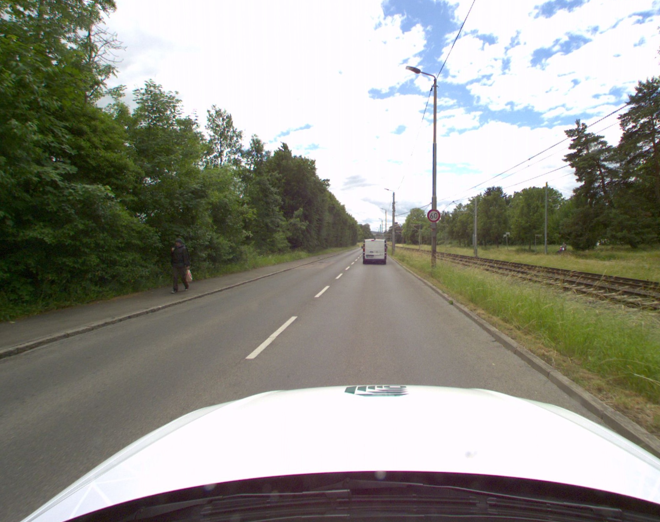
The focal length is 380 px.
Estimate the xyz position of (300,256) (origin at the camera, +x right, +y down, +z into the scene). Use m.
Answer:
(-2.64, -0.46, 37.49)

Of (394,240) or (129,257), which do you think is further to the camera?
(394,240)

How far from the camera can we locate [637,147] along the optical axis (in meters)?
33.5

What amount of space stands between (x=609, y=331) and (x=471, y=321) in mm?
3505

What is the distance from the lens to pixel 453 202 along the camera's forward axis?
49975 mm

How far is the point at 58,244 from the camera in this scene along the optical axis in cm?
916

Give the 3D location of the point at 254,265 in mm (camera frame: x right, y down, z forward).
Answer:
(-4359, 219, 23232)

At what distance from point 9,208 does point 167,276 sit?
593 cm

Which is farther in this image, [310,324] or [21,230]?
[21,230]

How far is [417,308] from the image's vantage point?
884 cm

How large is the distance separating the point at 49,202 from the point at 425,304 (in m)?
8.94

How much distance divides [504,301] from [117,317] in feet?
27.1

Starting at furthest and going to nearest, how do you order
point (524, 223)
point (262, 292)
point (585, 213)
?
point (524, 223), point (585, 213), point (262, 292)

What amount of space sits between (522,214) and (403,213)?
1724 centimetres

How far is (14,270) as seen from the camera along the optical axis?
863cm

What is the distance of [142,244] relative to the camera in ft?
41.0

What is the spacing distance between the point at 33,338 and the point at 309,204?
42.3 metres

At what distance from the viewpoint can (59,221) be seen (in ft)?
30.1

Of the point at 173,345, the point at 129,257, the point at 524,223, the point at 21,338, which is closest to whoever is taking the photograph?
the point at 173,345

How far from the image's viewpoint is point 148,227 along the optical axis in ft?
40.1

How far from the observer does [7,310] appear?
8410mm

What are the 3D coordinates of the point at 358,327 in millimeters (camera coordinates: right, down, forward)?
(575, 1197, 6998)

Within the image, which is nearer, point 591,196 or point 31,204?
point 31,204
